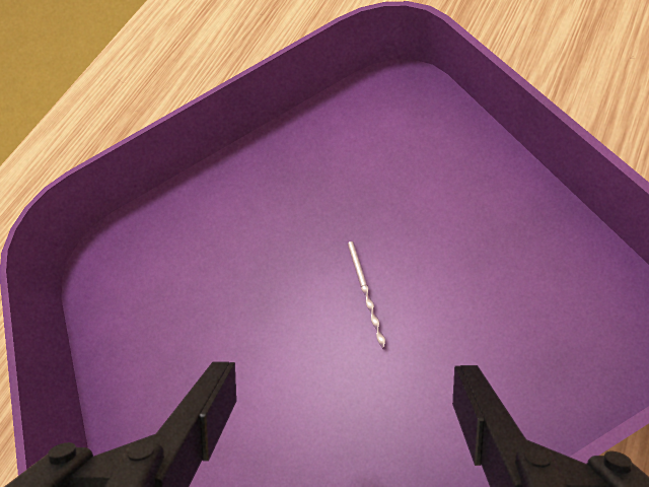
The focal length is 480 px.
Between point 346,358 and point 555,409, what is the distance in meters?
0.091

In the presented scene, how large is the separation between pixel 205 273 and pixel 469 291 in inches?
5.62

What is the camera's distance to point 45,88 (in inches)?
72.08

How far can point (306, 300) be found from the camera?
0.247 meters

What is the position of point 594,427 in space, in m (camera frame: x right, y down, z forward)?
(0.105, 0.072, 0.183)

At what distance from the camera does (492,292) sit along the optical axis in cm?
22.0

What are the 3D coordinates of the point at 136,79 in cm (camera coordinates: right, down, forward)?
(-14.6, -12.8, 38.7)

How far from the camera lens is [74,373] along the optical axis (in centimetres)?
26.6

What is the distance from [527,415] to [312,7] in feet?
1.048

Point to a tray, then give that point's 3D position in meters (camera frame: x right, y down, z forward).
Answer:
(436, 239), at (0.057, -0.002, 0.242)

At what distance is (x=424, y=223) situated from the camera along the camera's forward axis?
0.248m

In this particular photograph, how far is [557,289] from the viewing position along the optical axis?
212mm

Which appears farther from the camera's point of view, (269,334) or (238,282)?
(238,282)

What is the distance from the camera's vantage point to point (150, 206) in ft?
1.020

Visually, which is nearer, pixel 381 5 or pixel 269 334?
pixel 269 334

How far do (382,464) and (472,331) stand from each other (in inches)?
2.70

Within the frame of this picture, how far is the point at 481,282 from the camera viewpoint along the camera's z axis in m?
0.224
